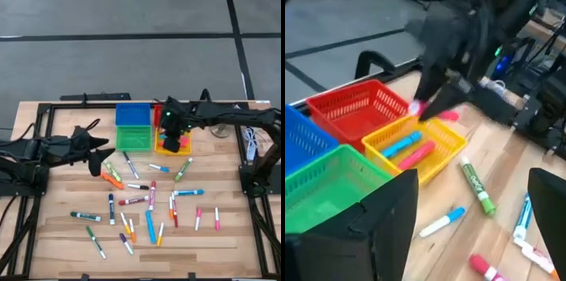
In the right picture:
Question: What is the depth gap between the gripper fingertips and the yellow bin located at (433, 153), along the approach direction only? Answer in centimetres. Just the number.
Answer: 37.0

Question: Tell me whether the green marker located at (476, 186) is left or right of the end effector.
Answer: right

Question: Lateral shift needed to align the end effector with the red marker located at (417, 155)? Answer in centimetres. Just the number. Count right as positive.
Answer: -7.1

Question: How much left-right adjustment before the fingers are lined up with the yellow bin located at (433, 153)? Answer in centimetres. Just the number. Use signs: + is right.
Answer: -4.7

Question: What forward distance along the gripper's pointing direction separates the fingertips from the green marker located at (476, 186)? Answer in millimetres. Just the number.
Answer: 312

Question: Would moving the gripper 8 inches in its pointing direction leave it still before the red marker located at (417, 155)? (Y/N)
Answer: Y

